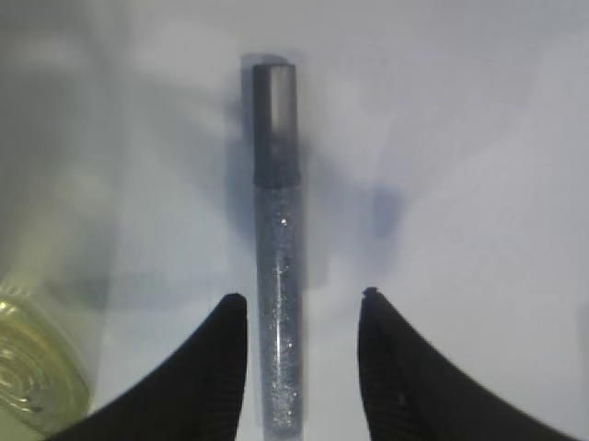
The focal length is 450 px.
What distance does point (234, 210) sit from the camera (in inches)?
5.46

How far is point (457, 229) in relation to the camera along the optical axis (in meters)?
0.14

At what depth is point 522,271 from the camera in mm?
145

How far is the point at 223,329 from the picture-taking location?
0.10m

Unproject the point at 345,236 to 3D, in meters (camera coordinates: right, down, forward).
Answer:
(0.016, 0.010, 0.141)

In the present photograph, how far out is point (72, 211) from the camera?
139 millimetres

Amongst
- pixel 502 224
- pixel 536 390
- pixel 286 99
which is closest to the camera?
pixel 286 99

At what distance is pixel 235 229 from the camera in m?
0.14

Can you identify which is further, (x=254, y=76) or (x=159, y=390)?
(x=254, y=76)

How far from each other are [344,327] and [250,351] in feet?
0.11

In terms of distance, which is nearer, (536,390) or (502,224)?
(502,224)

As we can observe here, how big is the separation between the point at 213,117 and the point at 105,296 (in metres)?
0.07

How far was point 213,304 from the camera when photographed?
0.15 m

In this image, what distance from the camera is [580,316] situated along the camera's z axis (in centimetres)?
15.0

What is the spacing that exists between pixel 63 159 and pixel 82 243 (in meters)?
0.03

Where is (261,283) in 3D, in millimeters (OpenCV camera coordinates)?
(-10, 24, 142)

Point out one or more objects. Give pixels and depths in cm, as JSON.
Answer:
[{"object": "pen", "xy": [278, 277], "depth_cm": 13.5}]

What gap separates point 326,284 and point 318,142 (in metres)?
0.05
